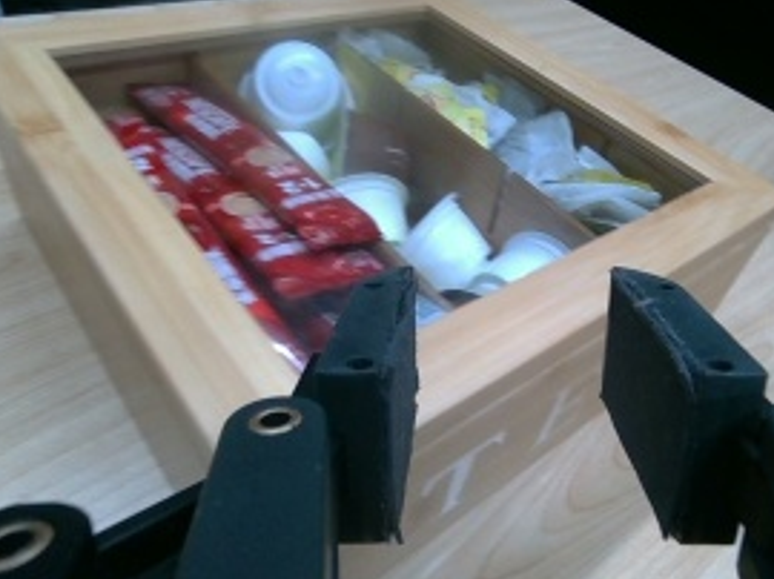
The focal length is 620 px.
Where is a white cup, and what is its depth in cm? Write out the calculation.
Location: (445, 247)
Edge pixels: (421, 217), (474, 270)
Apparent size = √((474 - 421)² + (270 - 217)²) = 75 px
True size ≈ 3.0 cm
Distance from the camera = focal length × true size / apparent size = 620 × 3.0 / 75 = 24.8 cm
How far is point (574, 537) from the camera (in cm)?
22.2
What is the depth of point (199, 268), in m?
0.16
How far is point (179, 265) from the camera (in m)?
0.16
